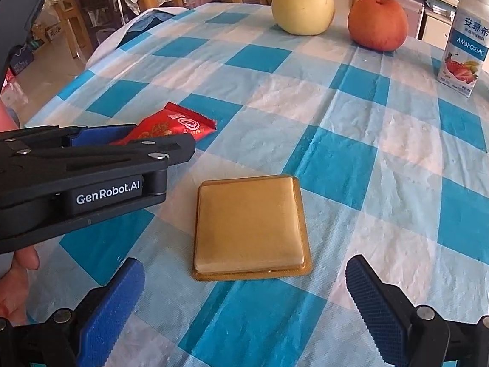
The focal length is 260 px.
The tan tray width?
About 6.2cm.
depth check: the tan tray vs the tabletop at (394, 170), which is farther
The tabletop.
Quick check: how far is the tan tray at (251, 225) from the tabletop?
About 11.1cm.
